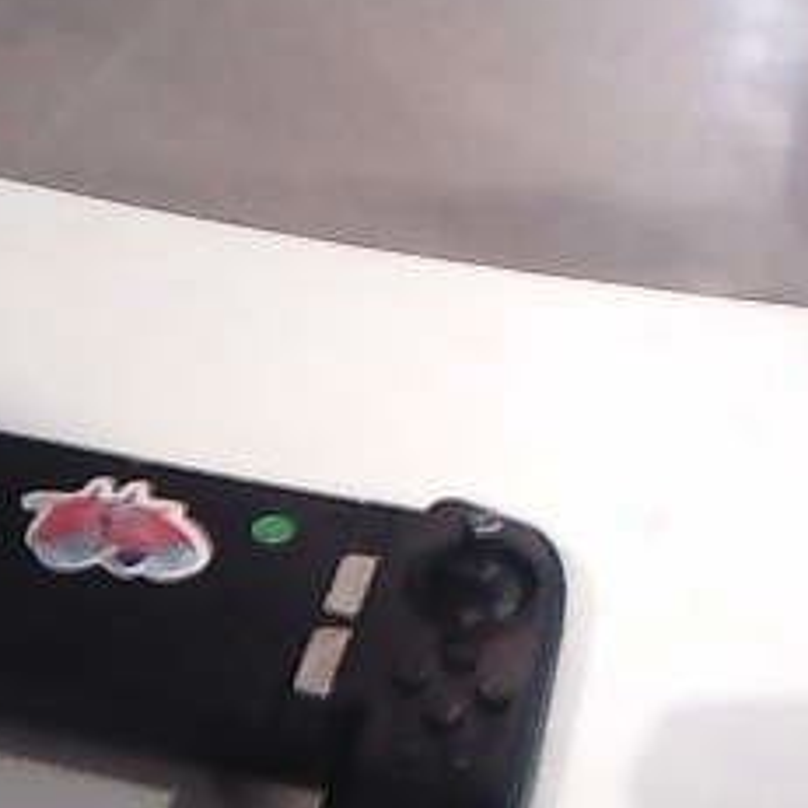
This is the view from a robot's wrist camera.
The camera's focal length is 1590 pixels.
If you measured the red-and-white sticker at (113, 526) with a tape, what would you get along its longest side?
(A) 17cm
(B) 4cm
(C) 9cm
(B)
